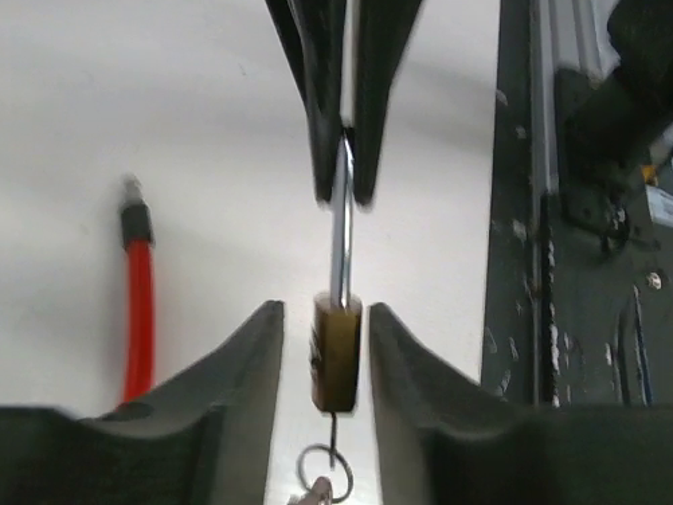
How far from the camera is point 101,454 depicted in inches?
1.57

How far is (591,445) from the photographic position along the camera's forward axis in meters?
0.033

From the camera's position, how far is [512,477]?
0.038m

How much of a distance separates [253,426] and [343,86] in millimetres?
78

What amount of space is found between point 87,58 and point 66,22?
0.043m

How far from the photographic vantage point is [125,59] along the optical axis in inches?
14.49

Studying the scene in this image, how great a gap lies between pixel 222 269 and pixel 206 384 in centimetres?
21.2

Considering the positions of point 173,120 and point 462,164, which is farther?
point 462,164

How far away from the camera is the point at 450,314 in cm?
31.5

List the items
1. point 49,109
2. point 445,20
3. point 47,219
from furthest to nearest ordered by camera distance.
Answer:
point 445,20 > point 49,109 > point 47,219

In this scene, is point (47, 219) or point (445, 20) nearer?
point (47, 219)

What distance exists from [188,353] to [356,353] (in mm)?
161

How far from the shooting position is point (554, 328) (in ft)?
1.070

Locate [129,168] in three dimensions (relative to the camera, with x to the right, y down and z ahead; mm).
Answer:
(-126, -51, 317)

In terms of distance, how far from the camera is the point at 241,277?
0.967ft

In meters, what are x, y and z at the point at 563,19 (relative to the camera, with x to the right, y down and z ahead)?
(0.248, -0.255, 0.563)

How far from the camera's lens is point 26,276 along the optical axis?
0.871ft

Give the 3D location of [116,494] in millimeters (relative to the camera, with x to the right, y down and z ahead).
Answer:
(-18, 20, 43)

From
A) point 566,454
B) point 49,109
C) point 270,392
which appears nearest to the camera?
point 566,454

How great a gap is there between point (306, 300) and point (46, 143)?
18.5 centimetres

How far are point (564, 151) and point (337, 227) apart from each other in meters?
0.343

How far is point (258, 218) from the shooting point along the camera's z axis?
0.320 m
